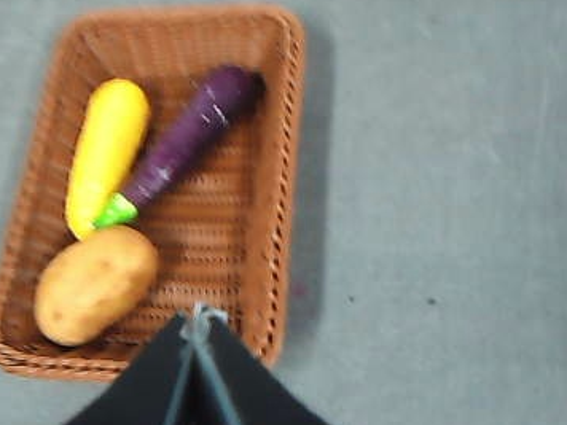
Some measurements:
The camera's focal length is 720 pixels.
### If I exchange the positions of the potato and the purple eggplant, which way does the potato travel in this photo, left or right?
Right

### Sweeping a sheet leftward across the whole view, which ends up covered first: the potato or the purple eggplant?
The purple eggplant

### Sorting by position in the frame with the lowest in the image listed first, which of the potato or the purple eggplant comes first?
The potato

